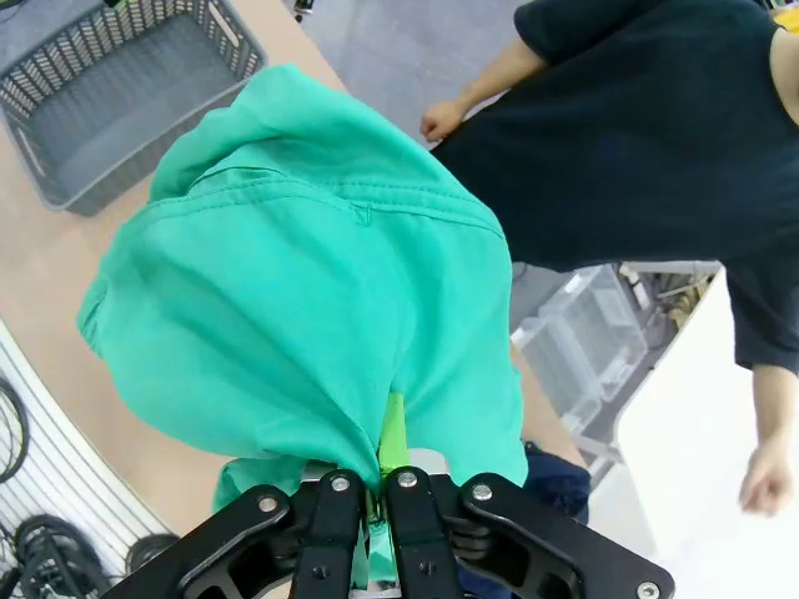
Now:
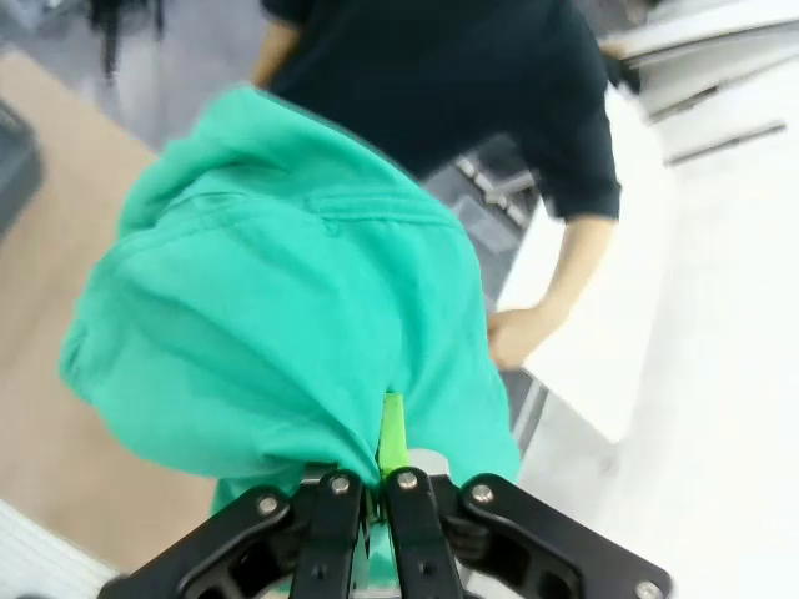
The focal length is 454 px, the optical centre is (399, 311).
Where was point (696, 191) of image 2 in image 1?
out of view
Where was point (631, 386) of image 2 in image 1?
[692, 506]
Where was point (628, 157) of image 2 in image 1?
hidden
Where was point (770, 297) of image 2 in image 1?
out of view
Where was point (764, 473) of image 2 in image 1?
out of view
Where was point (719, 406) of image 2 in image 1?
[749, 548]
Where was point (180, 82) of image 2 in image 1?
[368, 46]
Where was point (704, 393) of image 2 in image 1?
[741, 531]
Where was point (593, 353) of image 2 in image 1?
[678, 468]
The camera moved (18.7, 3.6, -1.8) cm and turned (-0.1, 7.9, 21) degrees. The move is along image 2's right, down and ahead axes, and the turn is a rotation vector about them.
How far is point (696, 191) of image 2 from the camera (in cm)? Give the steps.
Match in image 1: out of view, so can't triangulate
Depth by eye ≈ 204.7 cm
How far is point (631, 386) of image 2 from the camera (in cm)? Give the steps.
Match in image 1: (692, 506)
Lens distortion: too large to triangulate
Depth by eye ≈ 118.0 cm
